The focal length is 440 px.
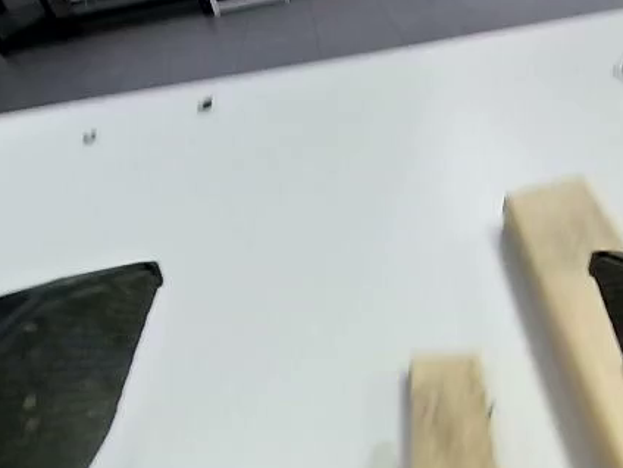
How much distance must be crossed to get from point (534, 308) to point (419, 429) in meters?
0.08

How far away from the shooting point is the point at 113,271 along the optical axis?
0.289 ft

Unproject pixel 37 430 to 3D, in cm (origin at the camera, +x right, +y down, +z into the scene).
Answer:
(-3.7, 2.7, 6.3)

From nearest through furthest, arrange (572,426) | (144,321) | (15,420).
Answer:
1. (15,420)
2. (144,321)
3. (572,426)

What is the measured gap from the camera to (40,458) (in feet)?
0.20

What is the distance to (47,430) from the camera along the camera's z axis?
0.07 meters

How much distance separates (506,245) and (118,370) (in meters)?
0.17

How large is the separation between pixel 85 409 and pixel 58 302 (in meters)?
0.02

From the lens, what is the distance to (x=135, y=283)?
9.0 cm

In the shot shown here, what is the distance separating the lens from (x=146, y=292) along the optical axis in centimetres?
9.4

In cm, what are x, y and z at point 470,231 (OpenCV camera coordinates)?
(7.8, -0.1, 21.3)

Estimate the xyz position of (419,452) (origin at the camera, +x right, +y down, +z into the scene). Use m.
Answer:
(0.032, 0.065, 0.127)

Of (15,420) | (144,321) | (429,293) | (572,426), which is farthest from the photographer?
(429,293)

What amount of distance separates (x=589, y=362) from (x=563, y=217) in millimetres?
72

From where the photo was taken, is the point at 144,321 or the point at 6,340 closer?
the point at 6,340

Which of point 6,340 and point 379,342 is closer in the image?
point 6,340

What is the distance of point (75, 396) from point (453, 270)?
0.16 metres

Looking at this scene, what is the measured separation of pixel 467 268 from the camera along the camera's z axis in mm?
196

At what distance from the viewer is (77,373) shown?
0.07 meters

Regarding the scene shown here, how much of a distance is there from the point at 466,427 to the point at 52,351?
4.47 inches

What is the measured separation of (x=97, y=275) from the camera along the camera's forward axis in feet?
0.27

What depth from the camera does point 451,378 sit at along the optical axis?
144mm
